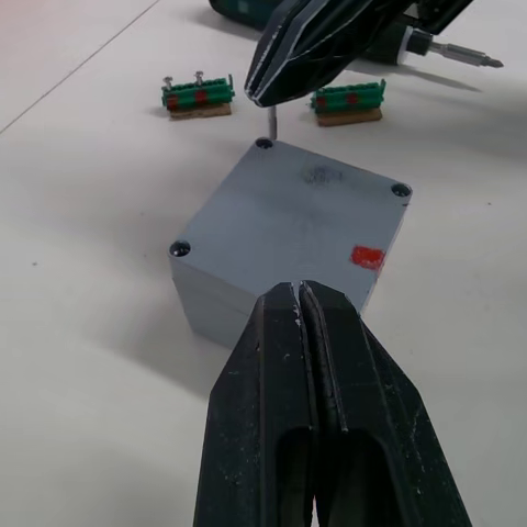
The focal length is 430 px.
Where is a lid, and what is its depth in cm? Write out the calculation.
Location: (303, 215)
Edges: (207, 204), (380, 269)
Size in the image = √((380 - 207)² + (269 - 204)²) = 185 px
True size ≈ 7.1 cm
Depth = focal length × true size / size in the image = 430 × 7.1 / 185 = 16.5 cm
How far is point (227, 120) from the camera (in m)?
0.293
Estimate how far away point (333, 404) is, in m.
0.061
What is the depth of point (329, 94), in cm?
28.0
